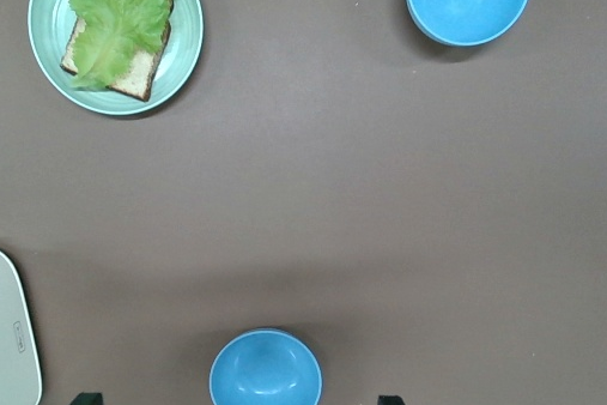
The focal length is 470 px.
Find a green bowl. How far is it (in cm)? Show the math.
Location: (50, 16)
Edge pixels: (29, 26), (202, 26)
Size in pixels = 202 - 29 = 173 px
True size ≈ 19.9 cm
Depth = focal length × true size / size in pixels = 470 × 19.9 / 173 = 54.1 cm
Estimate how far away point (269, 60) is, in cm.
55.3
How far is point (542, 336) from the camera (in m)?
0.599
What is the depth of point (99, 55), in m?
0.520
